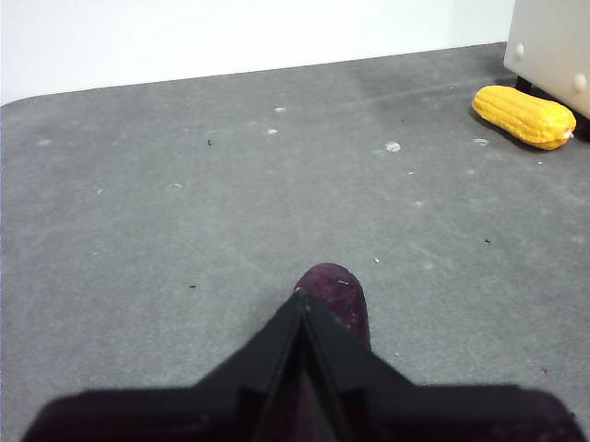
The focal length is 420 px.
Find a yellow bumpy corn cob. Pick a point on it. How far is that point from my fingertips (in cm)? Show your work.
Where the fingertips would meet: pixel (305, 322), depth ≈ 12.3 cm
Yellow bumpy corn cob: pixel (544, 123), depth ≈ 39.5 cm
Forward = object depth - fingertip depth = 39.5 - 12.3 = 27.2 cm
Right of the fingertips ≈ 22.6 cm
Down from the fingertips ≈ -12.2 cm
Straight-line distance = √(forward² + right² + down²) = √(27.2² + 22.6² + (-12.2)²) = 37.4 cm
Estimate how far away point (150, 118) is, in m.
0.56
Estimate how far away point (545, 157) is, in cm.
40.7
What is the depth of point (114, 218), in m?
0.37
